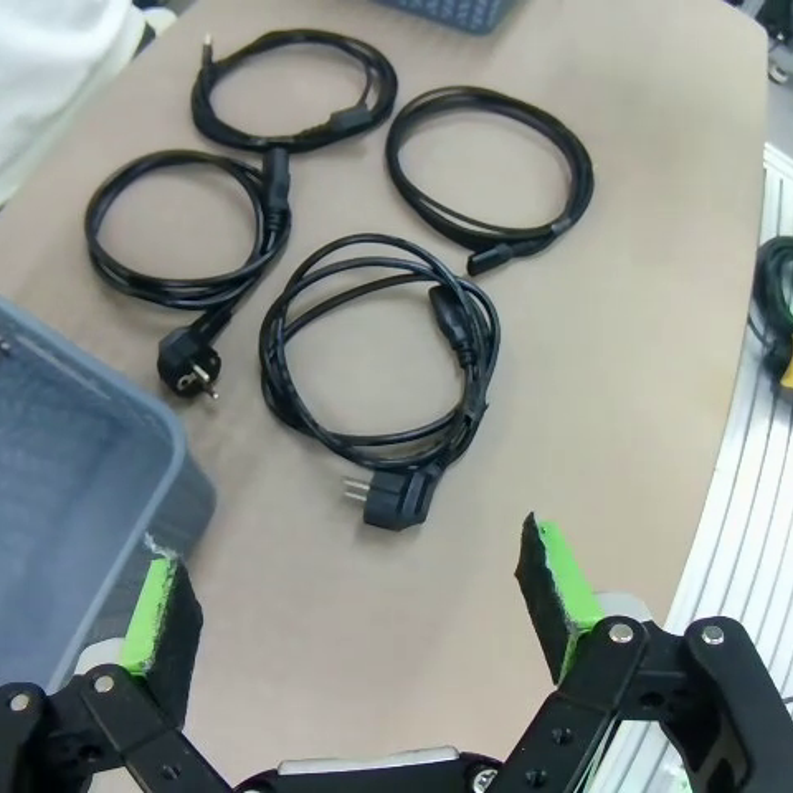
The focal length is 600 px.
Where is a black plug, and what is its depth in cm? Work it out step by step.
Position in the image: (397, 496)
Endpoints: (393, 471), (400, 528)
Apparent size = √((400 - 393)² + (528 - 471)²) = 57 px
Real size ≈ 3.4 cm
Distance from the camera = focal length · real size / apparent size = 600 · 3.4 / 57 = 35.8 cm
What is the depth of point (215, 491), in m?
0.356
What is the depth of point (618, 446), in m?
0.387
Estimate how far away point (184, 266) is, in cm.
41.3
